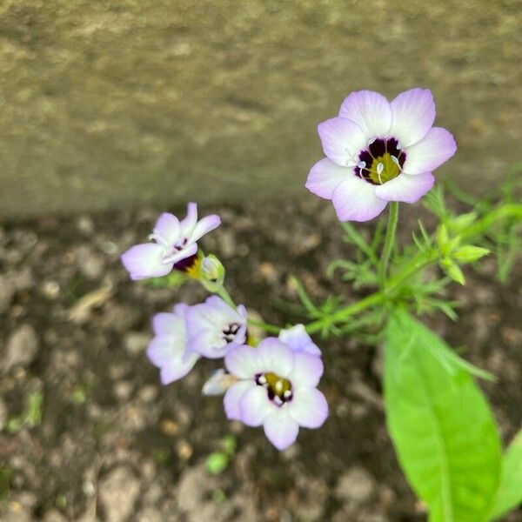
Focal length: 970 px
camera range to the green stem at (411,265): 7 inches
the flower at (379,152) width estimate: 1 inch
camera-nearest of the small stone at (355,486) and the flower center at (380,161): the flower center
